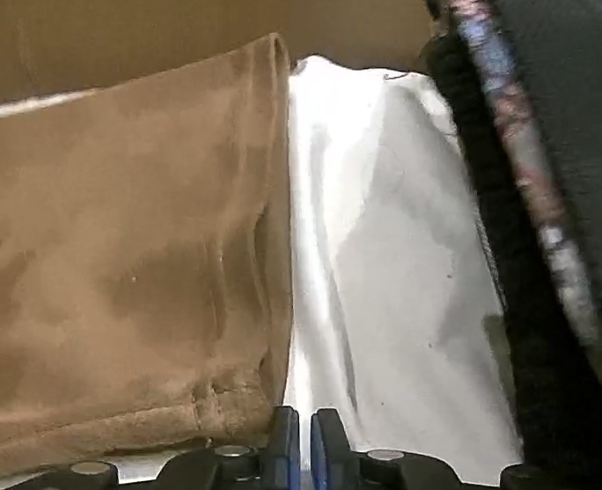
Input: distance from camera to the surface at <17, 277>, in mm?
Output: 227 mm
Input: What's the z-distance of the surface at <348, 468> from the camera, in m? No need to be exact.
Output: 0.10 m
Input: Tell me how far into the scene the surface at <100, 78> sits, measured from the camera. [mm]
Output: 346 mm
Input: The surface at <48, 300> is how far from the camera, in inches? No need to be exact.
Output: 9 in
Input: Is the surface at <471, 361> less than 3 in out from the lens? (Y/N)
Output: N
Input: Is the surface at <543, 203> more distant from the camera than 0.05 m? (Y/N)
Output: Y
